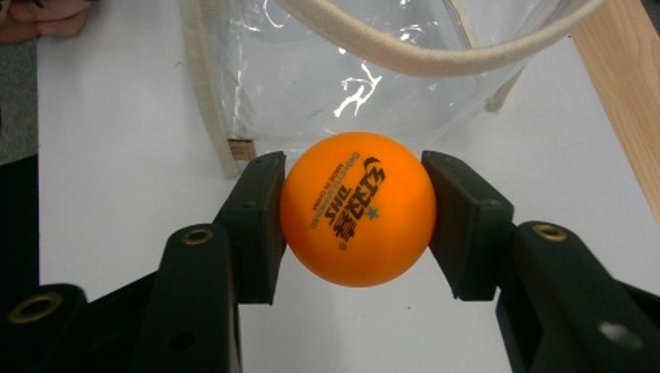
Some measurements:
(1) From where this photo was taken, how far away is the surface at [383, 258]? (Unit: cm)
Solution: 8.5 cm
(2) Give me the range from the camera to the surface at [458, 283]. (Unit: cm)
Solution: 8.3 cm
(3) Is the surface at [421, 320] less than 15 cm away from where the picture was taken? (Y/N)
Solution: N
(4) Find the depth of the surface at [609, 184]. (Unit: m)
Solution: 0.278 m
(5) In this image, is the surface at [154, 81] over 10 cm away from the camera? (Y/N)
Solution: Y
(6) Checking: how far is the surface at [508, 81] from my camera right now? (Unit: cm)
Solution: 26.7 cm
